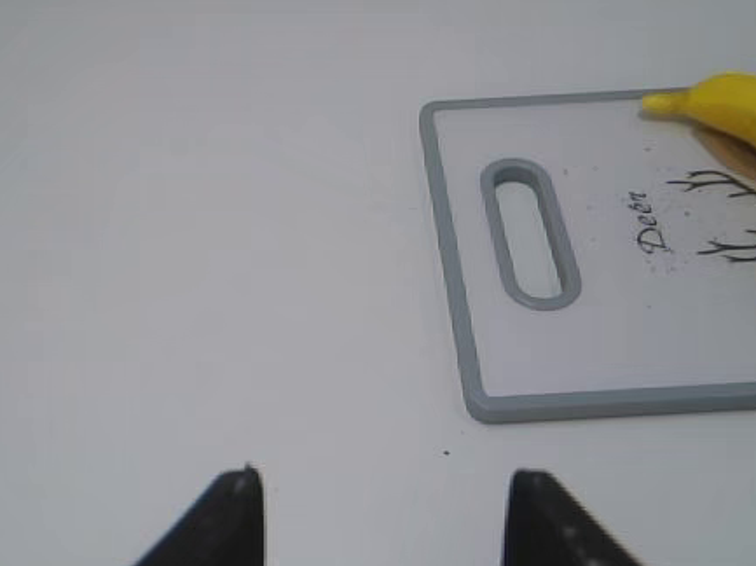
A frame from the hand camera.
(1) what is distance of the board @ (643,388) to the camera
[mm] Tell me briefly.
Solution: The depth is 397 millimeters.
(2) how far sideways is the board @ (643,388) from the tool tip
[mm] Tell me briefly.
Solution: 123 millimeters to the right to line up with the board @ (643,388).
(3) How much approach distance remains between the fingertips and the slot handle @ (529,233)? [mm] Tell me briefly.
Solution: About 347 millimeters along the axis.
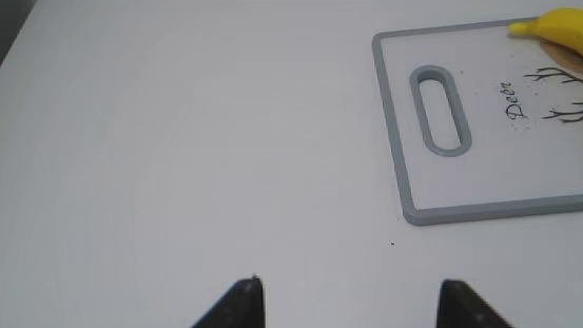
(4) what is distance of the board @ (406,155) to the camera
[mm] Tell me briefly.
Solution: The depth is 429 millimeters.
(5) how far sideways is the board @ (406,155) from the tool tip
[mm] Tell me briefly.
Solution: 51 millimeters to the right to line up with the board @ (406,155).
